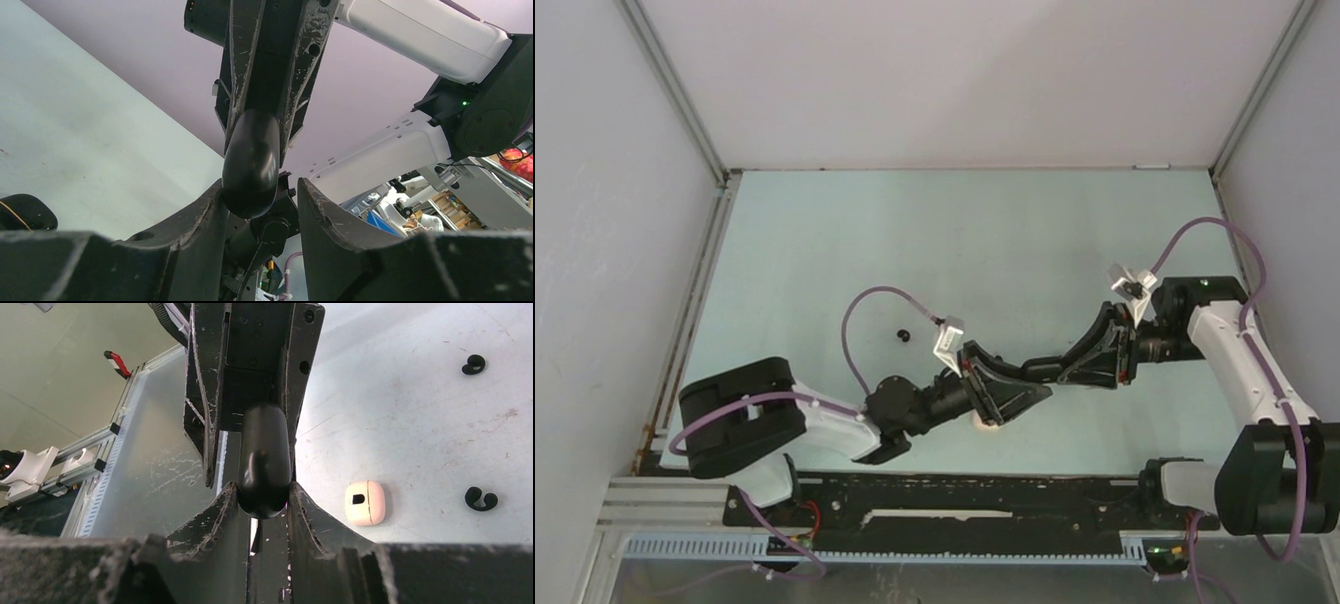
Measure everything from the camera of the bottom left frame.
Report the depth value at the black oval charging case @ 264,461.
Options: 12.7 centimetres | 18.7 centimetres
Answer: 12.7 centimetres
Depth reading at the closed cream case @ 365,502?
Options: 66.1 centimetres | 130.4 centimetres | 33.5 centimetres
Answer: 33.5 centimetres
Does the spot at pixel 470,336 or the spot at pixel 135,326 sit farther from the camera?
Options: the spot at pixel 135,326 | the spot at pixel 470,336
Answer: the spot at pixel 135,326
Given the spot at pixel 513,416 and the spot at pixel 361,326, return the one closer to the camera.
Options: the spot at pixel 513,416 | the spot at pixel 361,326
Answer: the spot at pixel 513,416
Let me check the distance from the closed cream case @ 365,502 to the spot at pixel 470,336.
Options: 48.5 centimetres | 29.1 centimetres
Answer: 29.1 centimetres
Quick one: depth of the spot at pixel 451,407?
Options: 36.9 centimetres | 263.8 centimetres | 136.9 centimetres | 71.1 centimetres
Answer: 36.9 centimetres
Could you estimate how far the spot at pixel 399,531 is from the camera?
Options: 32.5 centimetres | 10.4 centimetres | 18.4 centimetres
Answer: 32.5 centimetres
